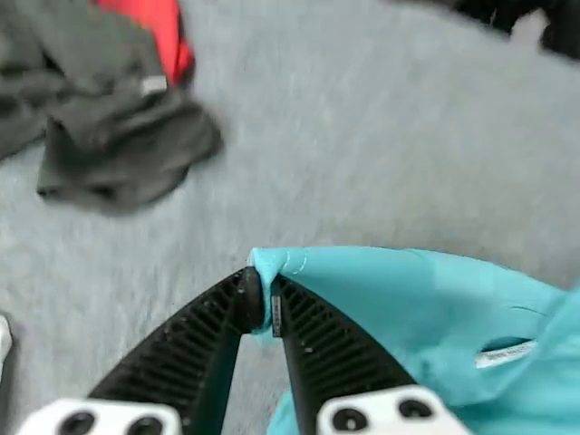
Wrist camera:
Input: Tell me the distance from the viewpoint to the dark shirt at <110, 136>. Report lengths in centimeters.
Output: 32.1cm
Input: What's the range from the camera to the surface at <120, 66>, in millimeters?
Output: 348mm
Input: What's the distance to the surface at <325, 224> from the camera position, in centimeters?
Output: 34.4cm
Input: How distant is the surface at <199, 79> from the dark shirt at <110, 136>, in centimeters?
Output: 10.6cm
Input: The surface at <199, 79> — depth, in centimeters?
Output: 38.3cm
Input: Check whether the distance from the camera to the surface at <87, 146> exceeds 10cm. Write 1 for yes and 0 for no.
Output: 1
